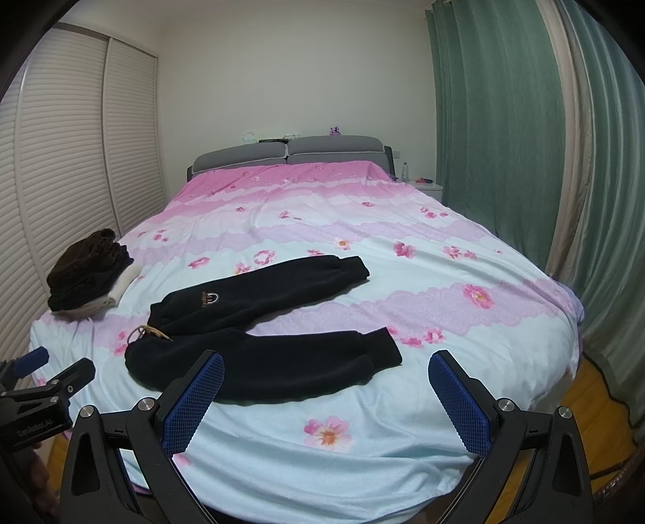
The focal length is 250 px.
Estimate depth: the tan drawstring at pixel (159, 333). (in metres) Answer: 0.42
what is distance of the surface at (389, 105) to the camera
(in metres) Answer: 2.01
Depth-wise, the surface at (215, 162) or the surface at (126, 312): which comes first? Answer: surface at (126, 312)
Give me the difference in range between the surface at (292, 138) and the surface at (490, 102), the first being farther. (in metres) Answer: 0.86
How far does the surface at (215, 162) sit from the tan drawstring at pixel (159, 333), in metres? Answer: 2.01
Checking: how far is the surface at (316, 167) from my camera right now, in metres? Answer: 1.70
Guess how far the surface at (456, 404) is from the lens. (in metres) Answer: 0.08
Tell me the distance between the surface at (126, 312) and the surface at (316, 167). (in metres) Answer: 1.57
